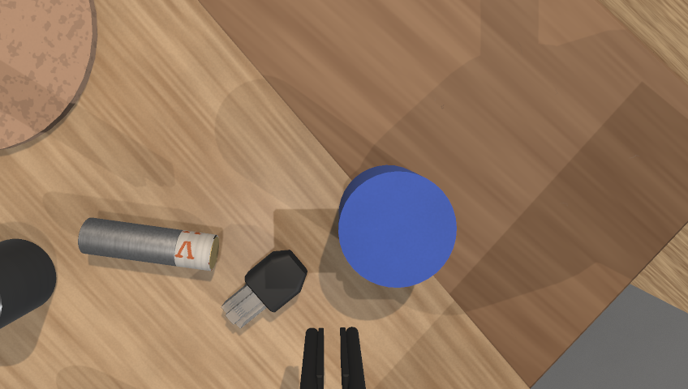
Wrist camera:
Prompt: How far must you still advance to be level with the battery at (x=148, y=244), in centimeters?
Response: 3.9 centimeters

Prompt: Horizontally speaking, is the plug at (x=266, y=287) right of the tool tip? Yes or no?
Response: no

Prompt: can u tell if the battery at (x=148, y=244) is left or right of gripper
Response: left

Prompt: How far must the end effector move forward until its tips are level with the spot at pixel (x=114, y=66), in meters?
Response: 0.057 meters

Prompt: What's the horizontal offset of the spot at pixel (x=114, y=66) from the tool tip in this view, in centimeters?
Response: 8.4 centimeters left

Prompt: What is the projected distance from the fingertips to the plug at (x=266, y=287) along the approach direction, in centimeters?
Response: 3.8 centimeters

